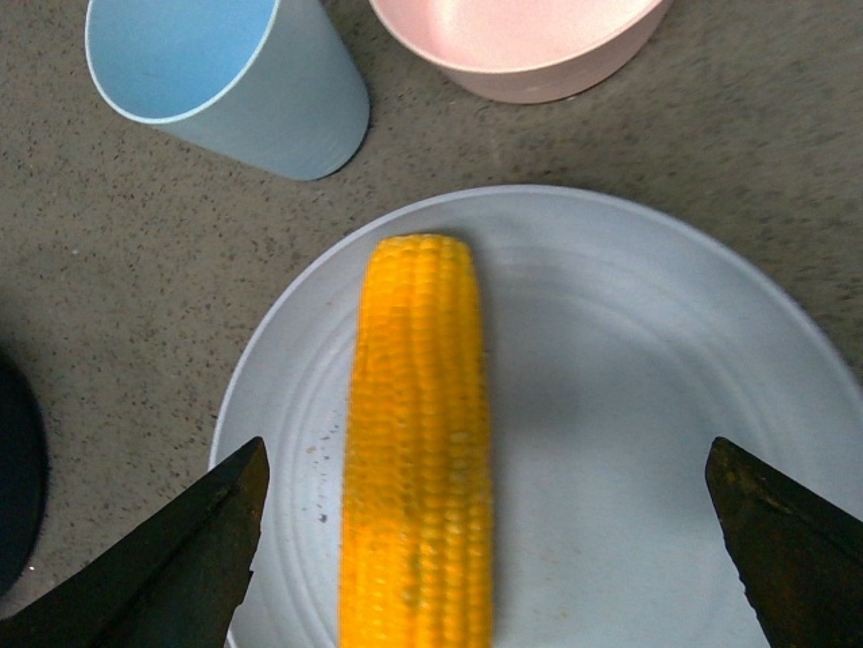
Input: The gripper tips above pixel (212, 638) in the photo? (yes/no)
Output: Yes.
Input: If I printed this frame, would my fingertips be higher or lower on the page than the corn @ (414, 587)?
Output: Higher.
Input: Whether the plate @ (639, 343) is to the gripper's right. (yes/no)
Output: Yes.
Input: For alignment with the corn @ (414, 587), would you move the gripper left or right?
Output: Left.
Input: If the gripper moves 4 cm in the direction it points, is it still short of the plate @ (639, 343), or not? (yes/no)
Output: Yes.
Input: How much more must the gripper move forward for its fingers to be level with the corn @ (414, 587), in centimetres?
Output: 2 cm.
